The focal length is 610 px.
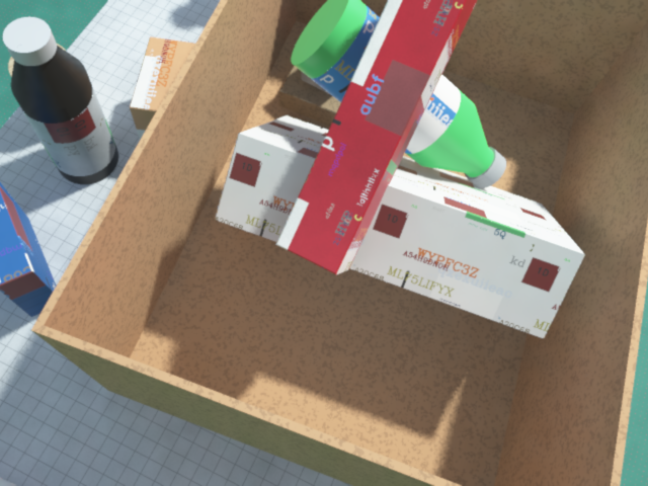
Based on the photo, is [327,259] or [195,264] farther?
[195,264]

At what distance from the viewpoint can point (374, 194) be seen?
345 millimetres

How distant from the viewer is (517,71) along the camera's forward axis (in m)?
0.579

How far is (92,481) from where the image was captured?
0.434 m

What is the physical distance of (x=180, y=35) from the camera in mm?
601

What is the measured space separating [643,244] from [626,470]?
0.915 metres

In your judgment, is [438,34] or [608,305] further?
[608,305]

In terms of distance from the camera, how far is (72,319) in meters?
0.339

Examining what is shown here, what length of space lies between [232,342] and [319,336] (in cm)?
6.9

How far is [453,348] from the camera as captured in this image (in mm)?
496

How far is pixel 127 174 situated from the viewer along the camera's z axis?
345mm

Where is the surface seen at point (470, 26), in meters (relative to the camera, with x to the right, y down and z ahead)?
(0.131, -0.194, 0.552)

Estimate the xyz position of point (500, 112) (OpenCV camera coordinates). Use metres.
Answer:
(0.171, -0.126, 0.595)

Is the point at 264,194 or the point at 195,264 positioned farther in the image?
the point at 195,264

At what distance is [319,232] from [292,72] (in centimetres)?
26.1

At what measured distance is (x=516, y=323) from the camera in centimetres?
39.4

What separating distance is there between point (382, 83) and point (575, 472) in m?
0.241

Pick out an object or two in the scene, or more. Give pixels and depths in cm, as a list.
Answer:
- bottle (60, 103): 42.9 cm
- box (9, 246): 42.3 cm
